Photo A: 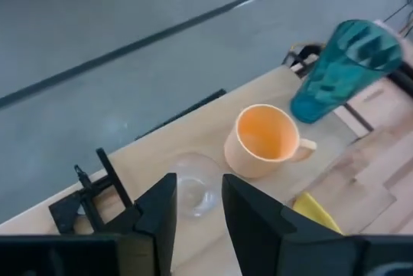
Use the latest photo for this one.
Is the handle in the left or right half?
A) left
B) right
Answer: B
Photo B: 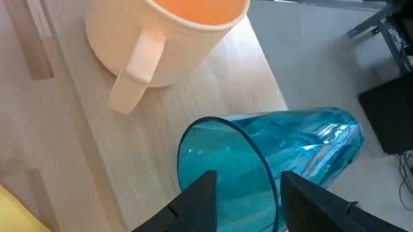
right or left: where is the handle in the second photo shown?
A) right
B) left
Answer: B
